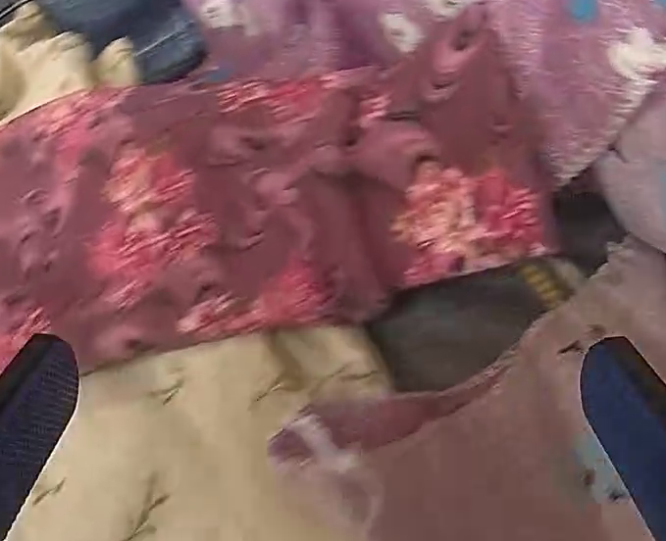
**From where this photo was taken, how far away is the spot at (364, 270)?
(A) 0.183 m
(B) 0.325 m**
(A) 0.183 m

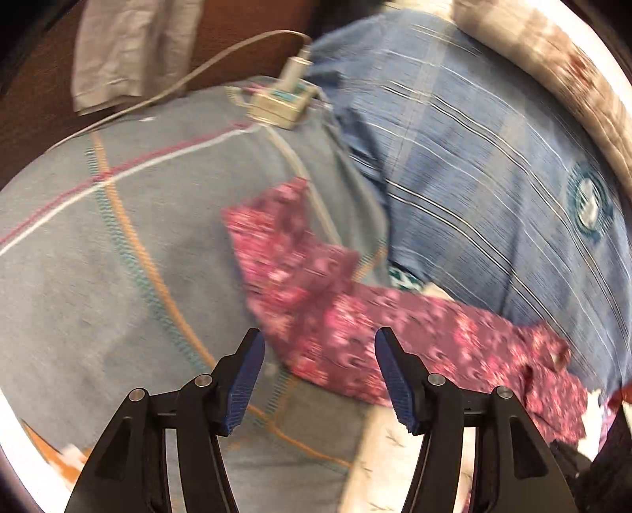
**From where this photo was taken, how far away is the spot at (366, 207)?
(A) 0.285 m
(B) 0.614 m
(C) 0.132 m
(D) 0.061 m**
(A) 0.285 m

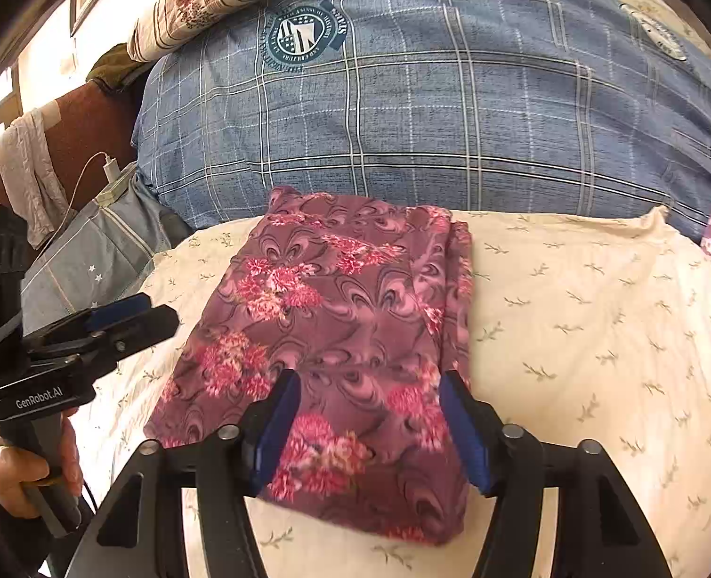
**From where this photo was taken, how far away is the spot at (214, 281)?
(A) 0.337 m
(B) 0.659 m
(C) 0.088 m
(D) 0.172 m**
(A) 0.337 m

